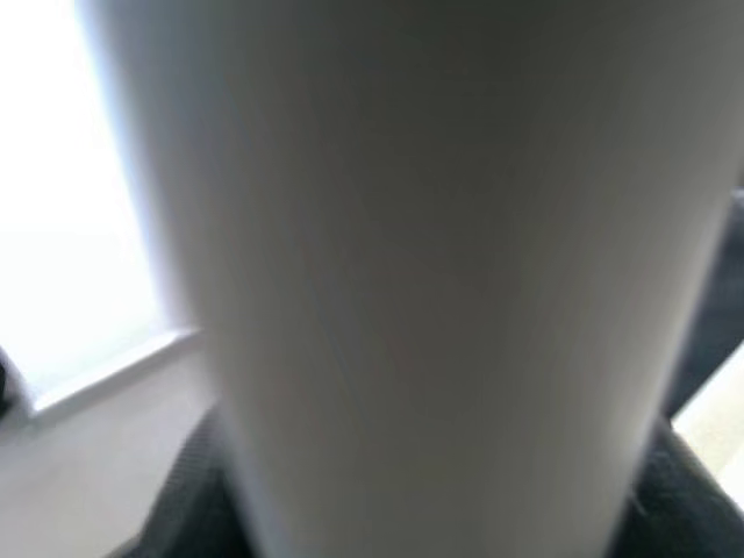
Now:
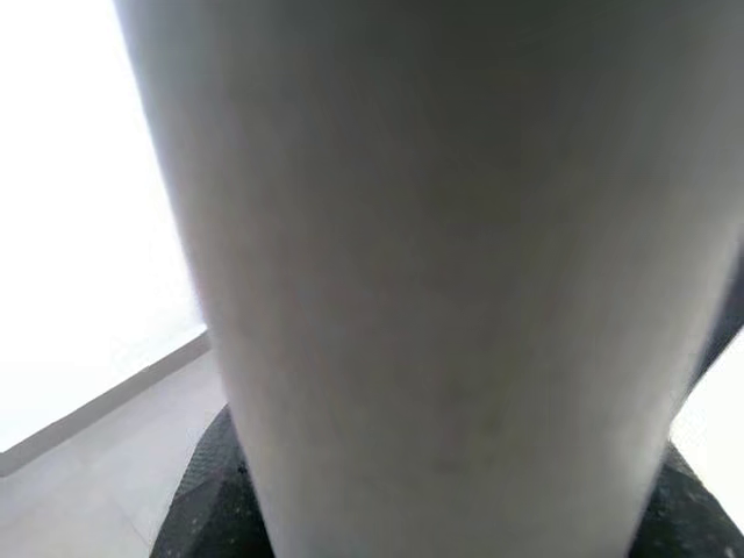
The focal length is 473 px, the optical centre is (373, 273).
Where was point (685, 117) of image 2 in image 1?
out of view
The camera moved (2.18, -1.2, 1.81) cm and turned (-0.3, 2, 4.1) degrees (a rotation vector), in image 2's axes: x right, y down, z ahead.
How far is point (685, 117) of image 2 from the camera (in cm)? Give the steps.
In image 1: out of view, so can't triangulate
Depth by eye: about 4.5 cm
